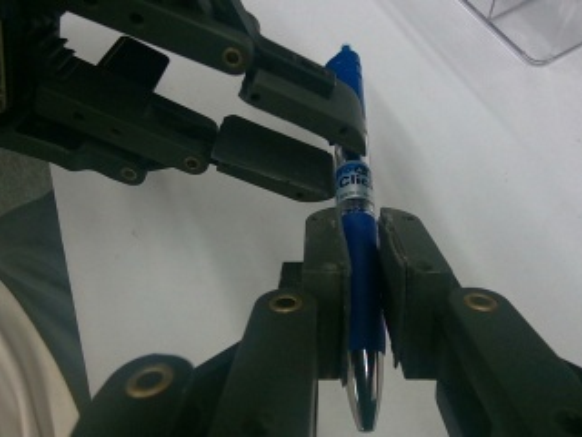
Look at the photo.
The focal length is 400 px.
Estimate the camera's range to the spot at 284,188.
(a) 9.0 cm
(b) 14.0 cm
b
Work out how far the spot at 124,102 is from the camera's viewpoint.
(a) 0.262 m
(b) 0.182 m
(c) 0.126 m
c
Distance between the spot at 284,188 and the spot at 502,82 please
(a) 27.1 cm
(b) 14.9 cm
b
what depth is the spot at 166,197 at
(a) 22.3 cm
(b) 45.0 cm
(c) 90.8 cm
a
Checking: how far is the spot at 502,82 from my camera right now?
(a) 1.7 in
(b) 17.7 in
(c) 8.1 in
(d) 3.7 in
c
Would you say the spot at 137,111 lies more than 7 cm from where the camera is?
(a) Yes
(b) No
a
